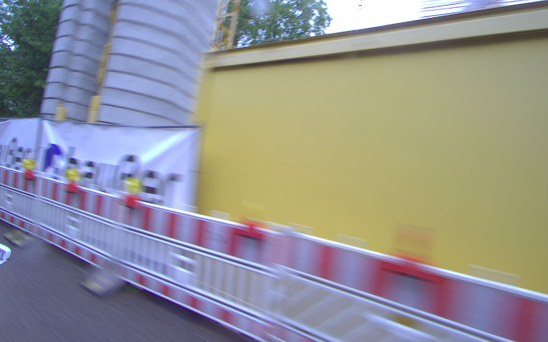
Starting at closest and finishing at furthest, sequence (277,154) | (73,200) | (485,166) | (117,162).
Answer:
(485,166) < (277,154) < (117,162) < (73,200)

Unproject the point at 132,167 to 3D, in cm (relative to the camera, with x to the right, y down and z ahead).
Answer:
(-173, -13, 342)

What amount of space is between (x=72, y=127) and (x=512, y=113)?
5193mm

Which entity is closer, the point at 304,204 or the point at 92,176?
the point at 304,204

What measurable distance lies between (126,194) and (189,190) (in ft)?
2.50

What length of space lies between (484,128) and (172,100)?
4.52m

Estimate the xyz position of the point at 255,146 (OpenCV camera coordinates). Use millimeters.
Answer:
(-207, -330, 2958)

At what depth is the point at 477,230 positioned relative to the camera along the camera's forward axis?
76.7 inches

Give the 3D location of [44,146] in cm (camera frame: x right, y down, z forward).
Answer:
(-371, -49, 454)

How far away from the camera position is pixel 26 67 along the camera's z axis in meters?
11.7

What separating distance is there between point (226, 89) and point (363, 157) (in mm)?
1746

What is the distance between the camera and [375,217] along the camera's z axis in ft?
7.57

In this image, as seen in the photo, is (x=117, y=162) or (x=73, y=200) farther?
(x=73, y=200)

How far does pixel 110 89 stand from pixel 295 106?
362 centimetres

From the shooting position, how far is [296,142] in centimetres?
271

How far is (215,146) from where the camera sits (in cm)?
324

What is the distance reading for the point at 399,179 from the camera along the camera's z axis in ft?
7.33

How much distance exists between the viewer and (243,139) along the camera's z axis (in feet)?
9.90

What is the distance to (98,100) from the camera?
16.9ft

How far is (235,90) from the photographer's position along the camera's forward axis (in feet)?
10.3

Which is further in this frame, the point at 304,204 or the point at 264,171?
the point at 264,171

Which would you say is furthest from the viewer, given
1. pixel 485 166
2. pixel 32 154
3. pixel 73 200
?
pixel 32 154

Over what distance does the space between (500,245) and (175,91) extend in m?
4.92
